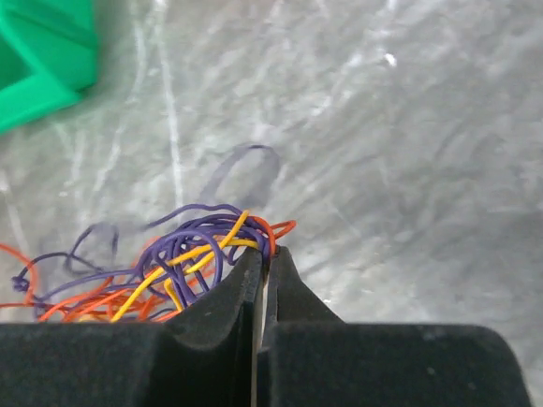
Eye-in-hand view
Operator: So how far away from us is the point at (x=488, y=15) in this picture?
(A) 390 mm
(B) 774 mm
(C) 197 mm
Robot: C
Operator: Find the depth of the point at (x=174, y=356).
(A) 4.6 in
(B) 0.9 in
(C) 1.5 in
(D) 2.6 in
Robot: C
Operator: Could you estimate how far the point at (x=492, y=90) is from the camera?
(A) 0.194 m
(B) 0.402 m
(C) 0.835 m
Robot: A
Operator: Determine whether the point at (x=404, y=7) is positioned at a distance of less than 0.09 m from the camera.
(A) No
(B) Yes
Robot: A
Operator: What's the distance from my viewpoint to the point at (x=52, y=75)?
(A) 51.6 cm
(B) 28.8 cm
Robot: B
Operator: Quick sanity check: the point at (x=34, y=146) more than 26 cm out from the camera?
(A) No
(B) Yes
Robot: B
